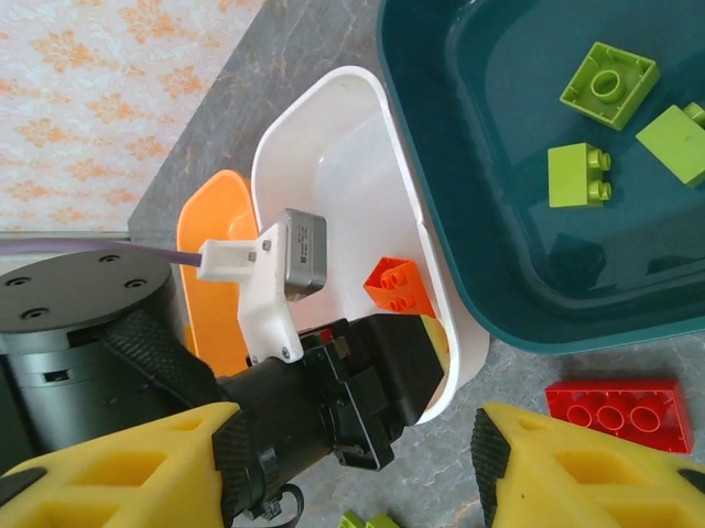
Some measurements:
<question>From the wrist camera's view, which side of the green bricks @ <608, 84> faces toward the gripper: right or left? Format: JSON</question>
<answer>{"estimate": "left"}</answer>
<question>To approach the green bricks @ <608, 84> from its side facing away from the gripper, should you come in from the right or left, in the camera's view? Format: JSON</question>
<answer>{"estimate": "right"}</answer>
